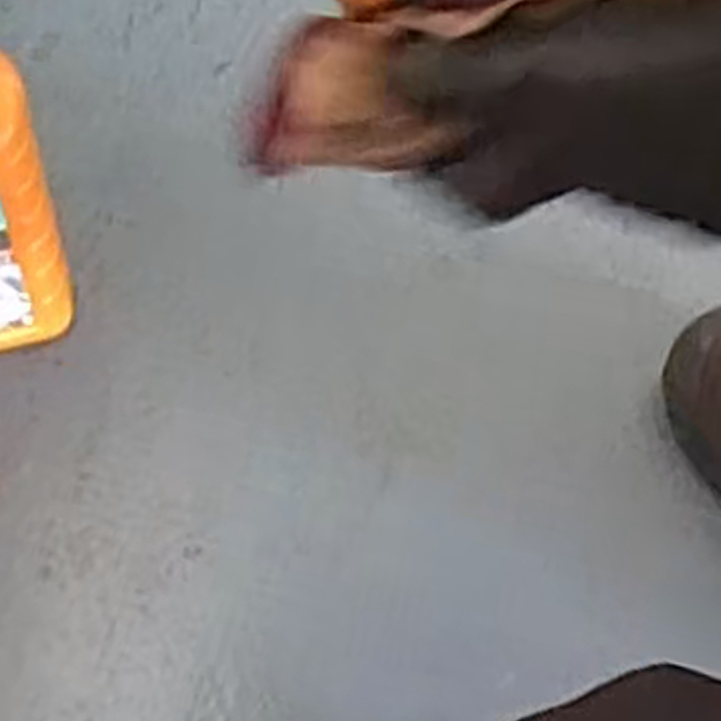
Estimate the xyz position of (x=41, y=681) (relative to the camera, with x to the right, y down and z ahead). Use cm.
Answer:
(-14.7, 14.7, 60.9)

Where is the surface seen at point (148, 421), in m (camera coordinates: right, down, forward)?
(-0.110, 0.031, 0.676)

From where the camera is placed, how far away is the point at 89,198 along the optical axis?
750mm

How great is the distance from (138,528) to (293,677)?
106mm

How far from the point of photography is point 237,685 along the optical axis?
0.613 m

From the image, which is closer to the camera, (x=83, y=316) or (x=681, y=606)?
(x=681, y=606)

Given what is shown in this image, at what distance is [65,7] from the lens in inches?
32.63

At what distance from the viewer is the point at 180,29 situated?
810 millimetres

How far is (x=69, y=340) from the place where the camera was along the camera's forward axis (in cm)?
69.4

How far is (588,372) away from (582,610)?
0.126m

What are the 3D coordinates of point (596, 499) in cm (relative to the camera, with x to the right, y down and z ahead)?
(11.7, 6.9, 66.1)

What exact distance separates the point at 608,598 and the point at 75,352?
0.299 m

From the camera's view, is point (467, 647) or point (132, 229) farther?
point (132, 229)

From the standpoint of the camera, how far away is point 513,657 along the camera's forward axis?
0.623m

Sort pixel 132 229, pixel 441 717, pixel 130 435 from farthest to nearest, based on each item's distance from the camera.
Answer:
pixel 132 229 > pixel 130 435 > pixel 441 717

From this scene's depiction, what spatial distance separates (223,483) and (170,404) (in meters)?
0.052

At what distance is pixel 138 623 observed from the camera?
0.625m

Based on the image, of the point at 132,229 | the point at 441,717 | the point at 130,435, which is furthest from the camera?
the point at 132,229

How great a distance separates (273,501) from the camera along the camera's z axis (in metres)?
0.659

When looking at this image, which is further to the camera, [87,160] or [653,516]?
[87,160]

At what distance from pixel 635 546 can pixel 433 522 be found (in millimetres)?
98

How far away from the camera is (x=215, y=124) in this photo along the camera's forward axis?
76.9 cm

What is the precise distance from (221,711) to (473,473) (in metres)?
0.171
